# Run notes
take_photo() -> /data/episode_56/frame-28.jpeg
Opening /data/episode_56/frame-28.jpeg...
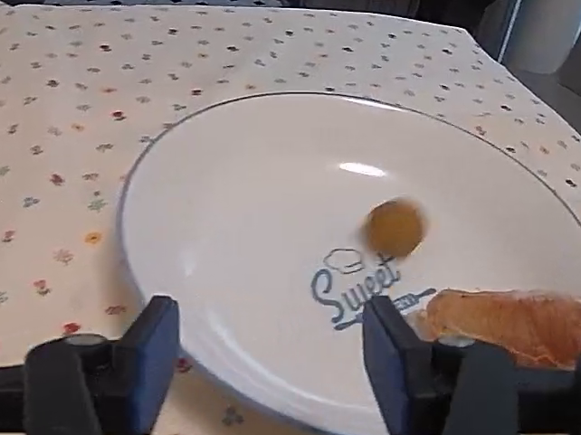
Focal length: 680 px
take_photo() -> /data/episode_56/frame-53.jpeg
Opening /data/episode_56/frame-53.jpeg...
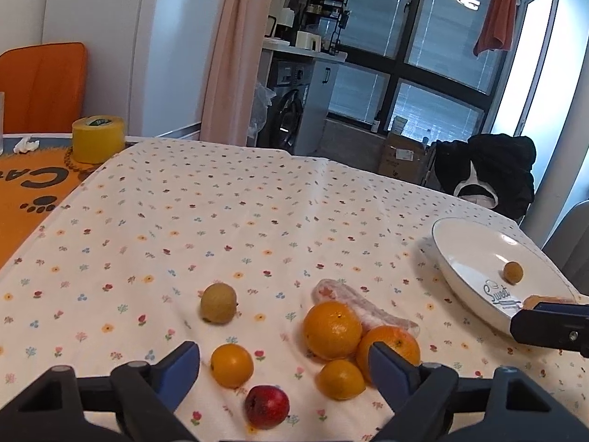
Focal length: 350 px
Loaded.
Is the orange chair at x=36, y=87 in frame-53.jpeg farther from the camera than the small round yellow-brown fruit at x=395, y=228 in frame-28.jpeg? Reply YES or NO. YES
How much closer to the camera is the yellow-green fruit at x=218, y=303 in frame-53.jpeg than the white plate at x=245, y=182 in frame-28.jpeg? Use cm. 8.5 centimetres
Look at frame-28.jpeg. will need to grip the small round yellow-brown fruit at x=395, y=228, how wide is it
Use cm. 2.7 centimetres
